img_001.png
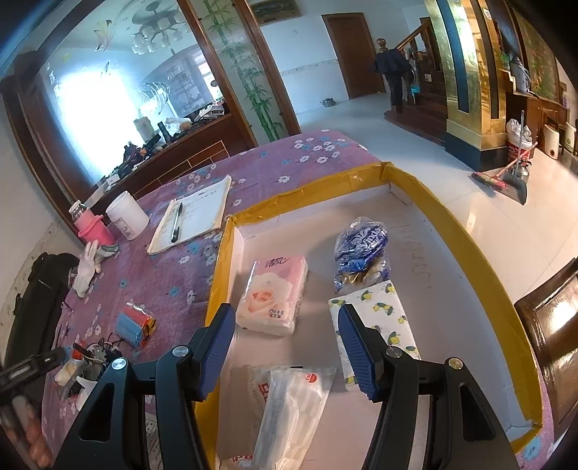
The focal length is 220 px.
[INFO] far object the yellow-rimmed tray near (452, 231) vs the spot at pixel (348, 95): the spot at pixel (348, 95)
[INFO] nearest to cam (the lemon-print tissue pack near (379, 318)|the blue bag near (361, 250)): the lemon-print tissue pack
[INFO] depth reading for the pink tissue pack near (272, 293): 196 mm
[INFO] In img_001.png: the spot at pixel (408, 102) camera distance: 2150 mm
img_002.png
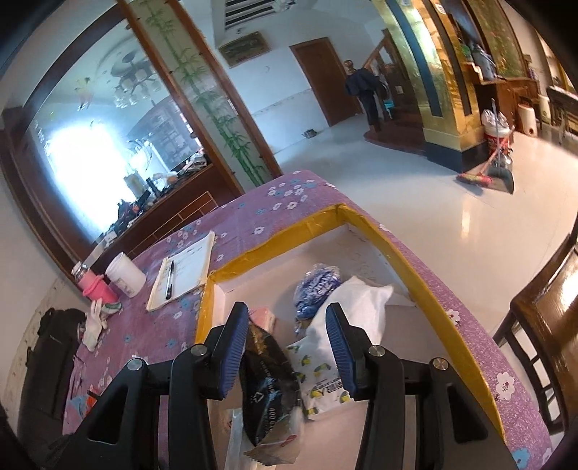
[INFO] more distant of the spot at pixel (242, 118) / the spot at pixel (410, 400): the spot at pixel (242, 118)
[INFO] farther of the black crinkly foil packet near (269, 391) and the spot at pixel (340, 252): the spot at pixel (340, 252)
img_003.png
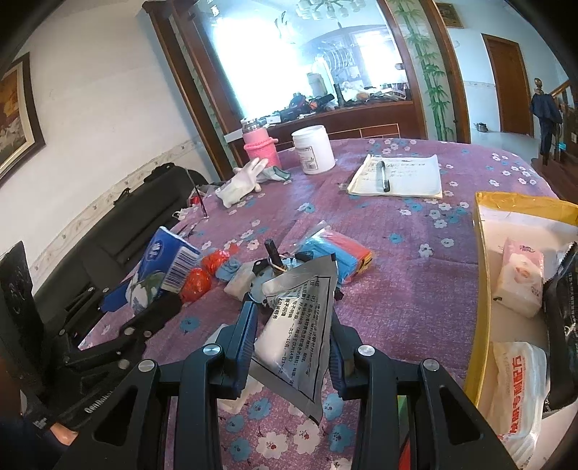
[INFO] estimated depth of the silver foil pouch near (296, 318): 108 mm
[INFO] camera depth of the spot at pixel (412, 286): 193 mm
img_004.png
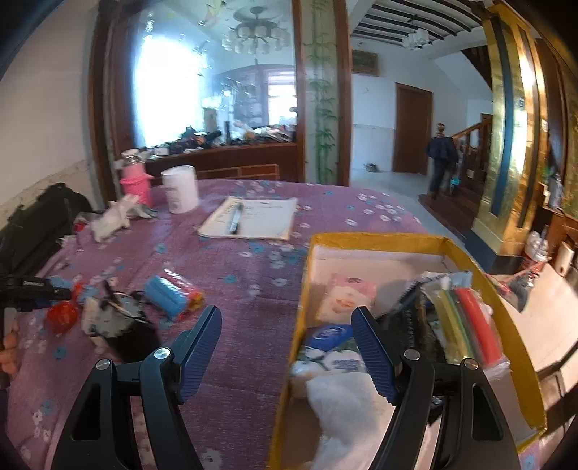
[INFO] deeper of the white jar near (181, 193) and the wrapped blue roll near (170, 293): the white jar
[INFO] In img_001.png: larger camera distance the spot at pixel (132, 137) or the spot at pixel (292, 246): the spot at pixel (132, 137)
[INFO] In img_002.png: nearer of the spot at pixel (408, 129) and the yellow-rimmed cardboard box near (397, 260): the yellow-rimmed cardboard box near (397, 260)
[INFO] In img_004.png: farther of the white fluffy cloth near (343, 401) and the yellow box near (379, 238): the yellow box
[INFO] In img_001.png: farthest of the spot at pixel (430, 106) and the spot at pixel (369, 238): the spot at pixel (430, 106)
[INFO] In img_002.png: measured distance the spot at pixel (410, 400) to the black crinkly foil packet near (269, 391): 109 mm
